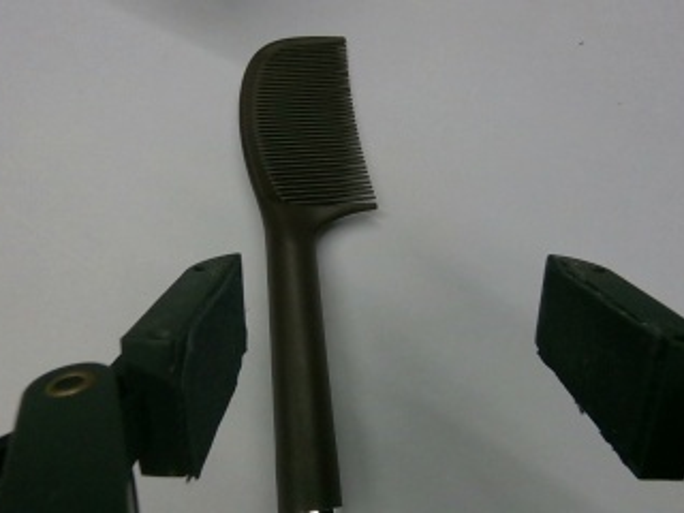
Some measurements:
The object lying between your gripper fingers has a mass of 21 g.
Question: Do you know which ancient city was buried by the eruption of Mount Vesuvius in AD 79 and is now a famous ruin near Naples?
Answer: Pompeii

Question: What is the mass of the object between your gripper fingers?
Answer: Its mass is 21 g.

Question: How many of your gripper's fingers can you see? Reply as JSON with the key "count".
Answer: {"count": 2}

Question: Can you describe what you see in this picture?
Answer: A dark comb with a long handle lies on a plain pale surface between my dark gripper fingers.

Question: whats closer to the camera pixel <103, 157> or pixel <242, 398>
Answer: pixel <242, 398>

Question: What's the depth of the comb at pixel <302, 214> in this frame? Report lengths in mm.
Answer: 185 mm

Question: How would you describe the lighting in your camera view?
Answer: Dim, with soft shadows

